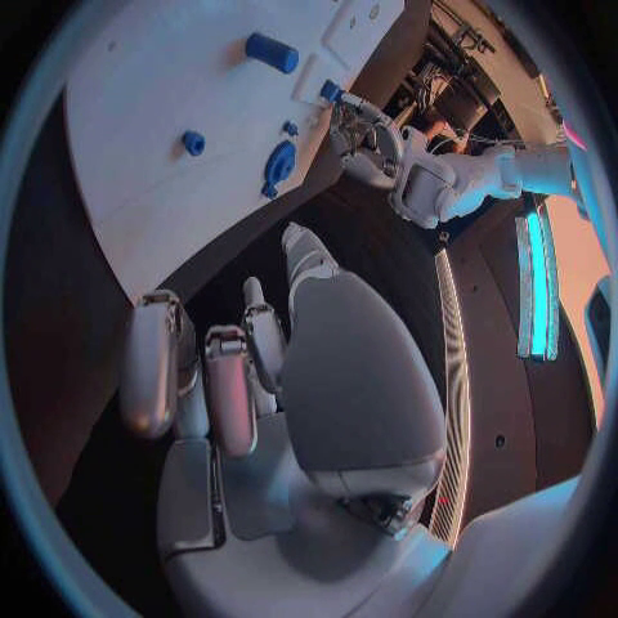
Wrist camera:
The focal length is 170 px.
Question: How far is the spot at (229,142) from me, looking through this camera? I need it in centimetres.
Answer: 12.9 cm

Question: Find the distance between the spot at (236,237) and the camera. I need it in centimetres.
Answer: 29.2 cm

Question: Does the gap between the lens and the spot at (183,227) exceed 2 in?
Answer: Yes

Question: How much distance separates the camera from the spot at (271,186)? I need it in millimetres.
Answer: 239 mm

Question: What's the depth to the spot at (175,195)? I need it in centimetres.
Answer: 11.5 cm

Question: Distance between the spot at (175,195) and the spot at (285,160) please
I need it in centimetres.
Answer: 16.4 cm

